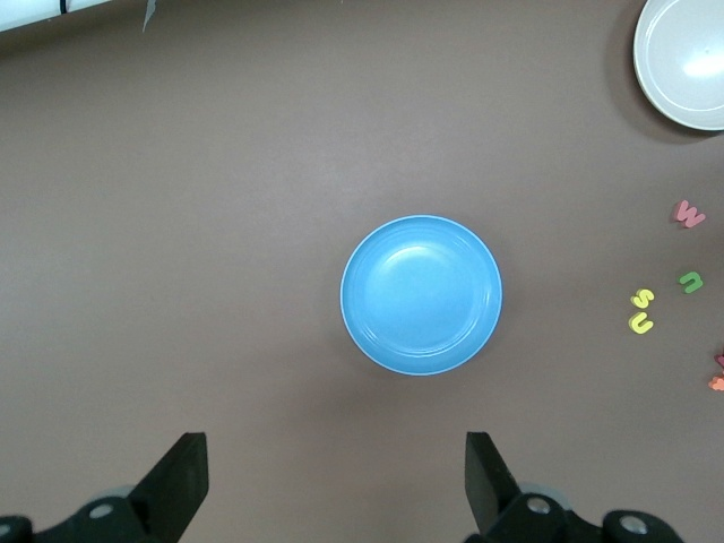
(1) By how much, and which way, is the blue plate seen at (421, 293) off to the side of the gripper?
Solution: 0.080 m to the right.
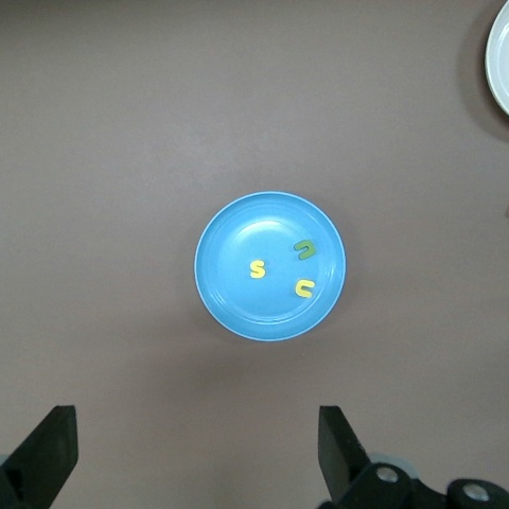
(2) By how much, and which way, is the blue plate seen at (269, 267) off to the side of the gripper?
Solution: 0.070 m to the right.
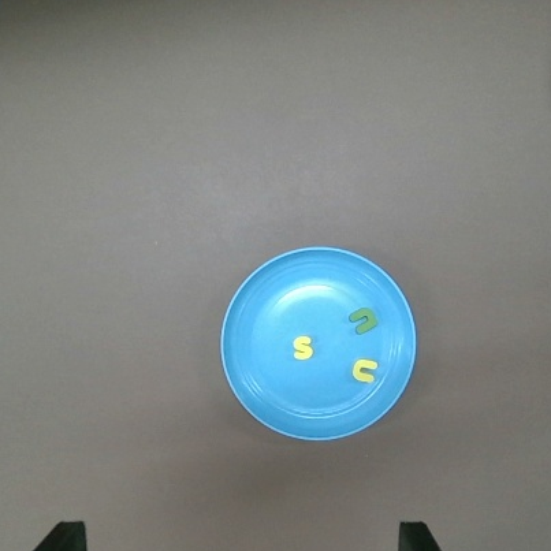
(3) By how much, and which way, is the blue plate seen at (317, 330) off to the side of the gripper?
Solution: 0.051 m to the right.
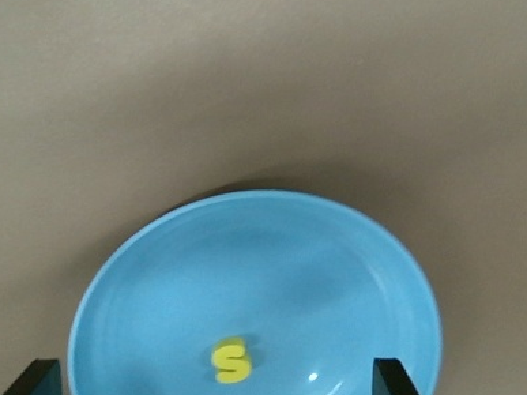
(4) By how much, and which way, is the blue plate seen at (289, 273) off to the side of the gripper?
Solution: 0.030 m to the right.
